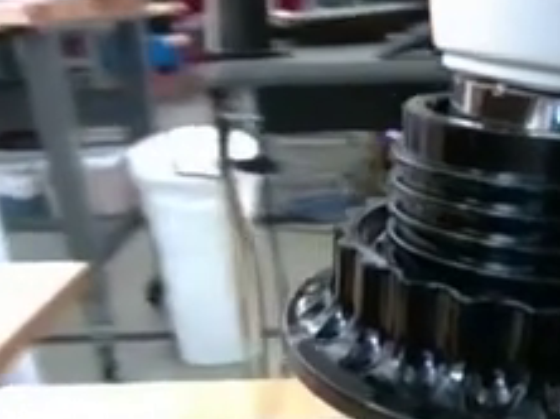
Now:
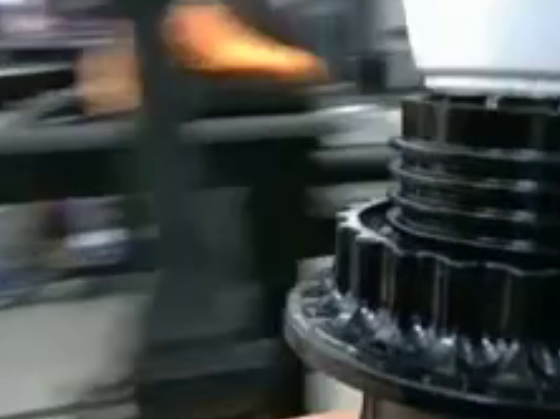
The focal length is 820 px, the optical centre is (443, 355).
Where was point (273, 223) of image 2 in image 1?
out of view
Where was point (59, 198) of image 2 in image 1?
hidden
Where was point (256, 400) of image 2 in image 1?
out of view
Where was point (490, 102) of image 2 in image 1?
moved
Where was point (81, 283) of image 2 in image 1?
hidden
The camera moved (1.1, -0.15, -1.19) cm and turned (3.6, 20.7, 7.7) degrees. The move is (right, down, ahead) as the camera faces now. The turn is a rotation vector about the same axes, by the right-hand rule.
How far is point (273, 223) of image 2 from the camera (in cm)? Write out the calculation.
Match in image 1: out of view, so can't triangulate
Estimated depth ~ 84.1 cm
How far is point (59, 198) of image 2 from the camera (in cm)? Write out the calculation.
Match in image 1: hidden, so can't triangulate
Estimated depth ~ 71.5 cm
